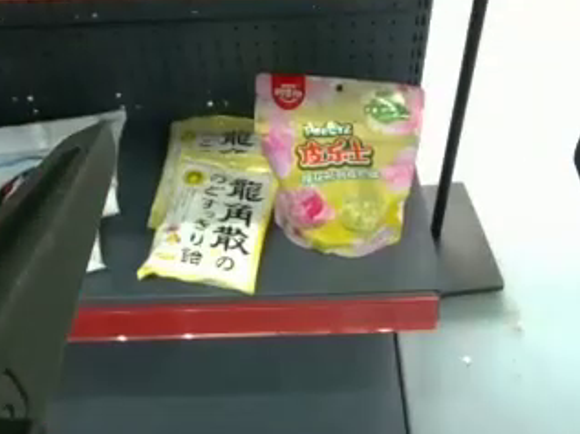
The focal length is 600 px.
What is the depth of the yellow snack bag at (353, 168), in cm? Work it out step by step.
Real size ≈ 15.3 cm
Endpoints: (268, 161), (414, 173)
Size in pixels = √((414 − 268)² + (173 − 161)²) = 146 px
Depth = focal length × real size ÷ size in pixels = 600 × 15.3 ÷ 146 = 62.9 cm
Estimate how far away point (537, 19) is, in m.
1.890
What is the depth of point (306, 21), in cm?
75.1
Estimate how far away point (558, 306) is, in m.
1.199
